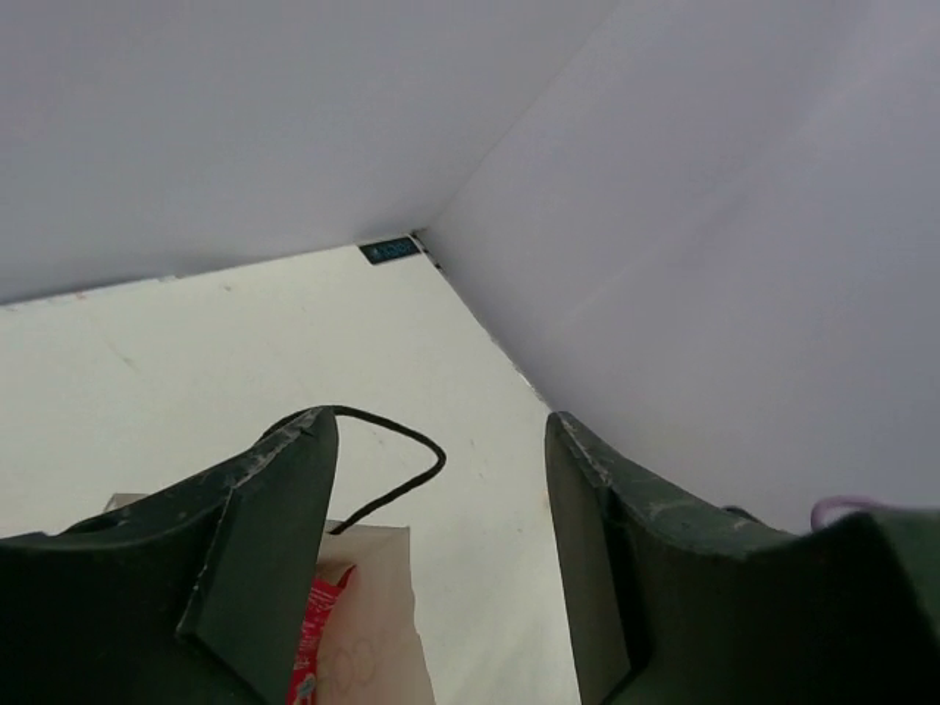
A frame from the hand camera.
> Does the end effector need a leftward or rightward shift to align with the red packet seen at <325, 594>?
That's left.
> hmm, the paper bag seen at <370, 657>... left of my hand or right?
I'm going with left.
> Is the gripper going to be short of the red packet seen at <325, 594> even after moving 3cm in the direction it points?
No.
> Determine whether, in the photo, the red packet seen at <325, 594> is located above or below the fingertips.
In the photo, the red packet seen at <325, 594> is below the fingertips.
